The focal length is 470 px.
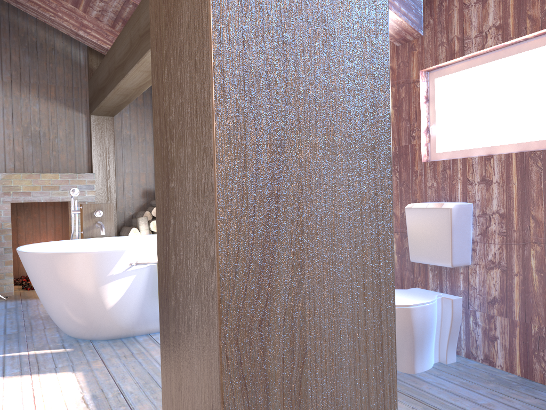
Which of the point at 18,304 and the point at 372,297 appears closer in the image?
the point at 372,297

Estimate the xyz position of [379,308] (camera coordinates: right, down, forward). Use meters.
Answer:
(0.14, 0.14, 0.63)

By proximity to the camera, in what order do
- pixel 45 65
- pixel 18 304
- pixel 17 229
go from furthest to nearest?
pixel 17 229, pixel 45 65, pixel 18 304

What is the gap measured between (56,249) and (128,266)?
3.59 feet

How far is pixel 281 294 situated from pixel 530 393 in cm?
224

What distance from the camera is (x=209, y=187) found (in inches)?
20.8

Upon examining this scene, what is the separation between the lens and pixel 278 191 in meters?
0.55

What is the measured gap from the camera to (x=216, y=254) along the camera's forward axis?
0.52 meters

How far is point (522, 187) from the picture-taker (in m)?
2.42

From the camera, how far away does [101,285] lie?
3.11 metres

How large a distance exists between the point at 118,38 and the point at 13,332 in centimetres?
251

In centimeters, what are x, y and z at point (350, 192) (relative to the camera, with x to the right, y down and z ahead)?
(10, -2, 60)

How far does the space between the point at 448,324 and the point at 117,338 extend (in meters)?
2.19

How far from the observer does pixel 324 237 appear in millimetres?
583

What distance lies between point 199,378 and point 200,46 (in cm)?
39

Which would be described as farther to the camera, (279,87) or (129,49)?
(129,49)

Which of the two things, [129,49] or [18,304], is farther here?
[18,304]

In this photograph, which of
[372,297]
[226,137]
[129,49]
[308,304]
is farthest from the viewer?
[129,49]

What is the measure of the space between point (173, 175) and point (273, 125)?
0.18 meters

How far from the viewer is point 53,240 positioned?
21.2ft

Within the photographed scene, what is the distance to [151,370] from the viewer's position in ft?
8.85

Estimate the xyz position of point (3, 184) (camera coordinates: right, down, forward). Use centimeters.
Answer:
(-284, -21, 498)

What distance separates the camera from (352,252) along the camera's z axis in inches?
23.8
